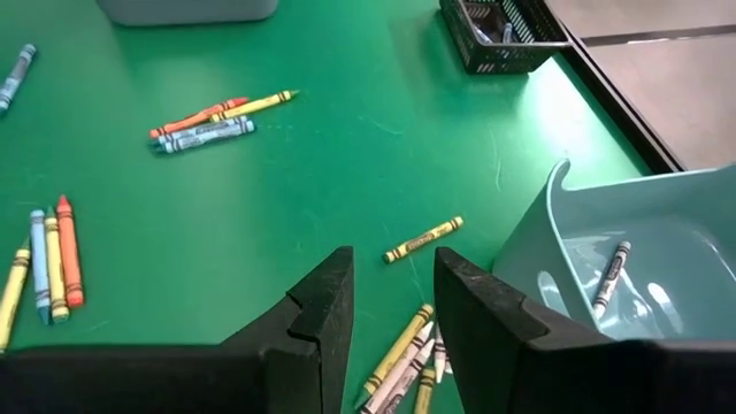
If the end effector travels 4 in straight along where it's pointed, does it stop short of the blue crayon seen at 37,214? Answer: Yes
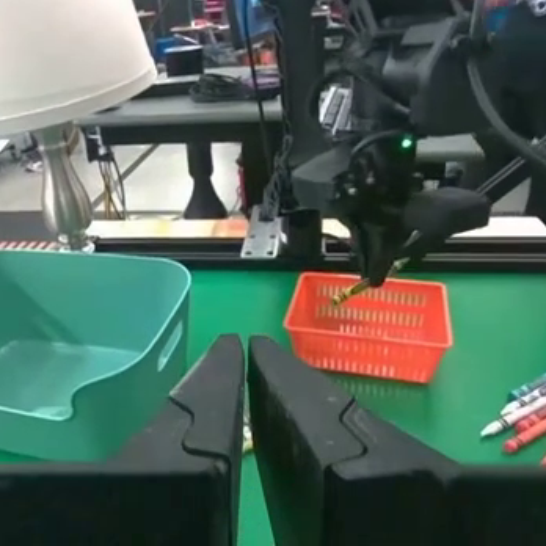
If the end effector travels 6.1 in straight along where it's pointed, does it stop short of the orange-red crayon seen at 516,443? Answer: Yes
